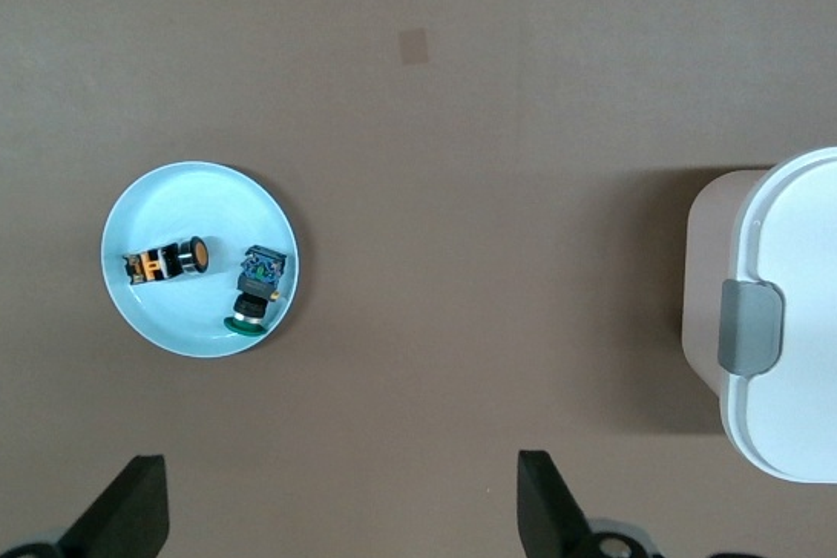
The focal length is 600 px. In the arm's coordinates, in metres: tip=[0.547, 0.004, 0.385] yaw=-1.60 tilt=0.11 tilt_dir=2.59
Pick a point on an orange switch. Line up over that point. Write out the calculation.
Orange switch: at (166, 261)
Where the gripper would land: (395, 230)
Offset right in the picture ≈ -0.203 m
Offset up in the picture ≈ -0.019 m
Picture right, in the arm's axes = (cos(yaw), sin(yaw)) = (cos(-1.60), sin(-1.60)) = (-0.029, -1.000)
Picture up, in the arm's axes = (-sin(yaw), cos(yaw)) = (1.000, -0.029)
Move = offset right · picture right + offset up · picture up = -0.203 · (-0.029, -1.000) + (-0.019) · (1.000, -0.029) = (-0.013, 0.204) m
Goal = tip + move = (0.547, 0.004) + (-0.013, 0.204) = (0.534, 0.208) m
Length of the move = √((-0.013)² + 0.204²) = 0.204 m
Lined up before the move (within 0.02 m)? 0.204 ≥ 0.02, so no
